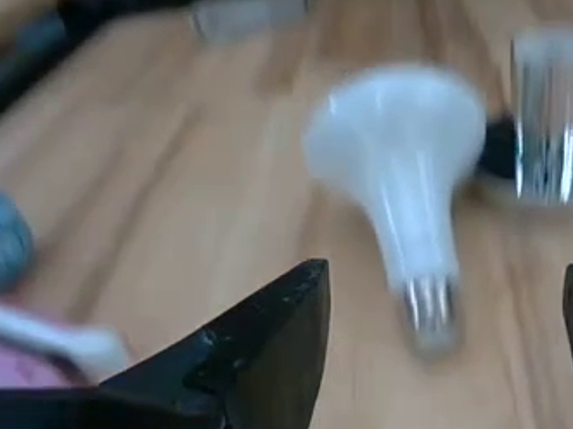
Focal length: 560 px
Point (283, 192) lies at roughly 32.2 cm from the camera.
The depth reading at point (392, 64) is 42.5 cm.
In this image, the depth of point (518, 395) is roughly 19.0 cm.
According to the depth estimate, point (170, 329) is 25.8 cm from the camera.
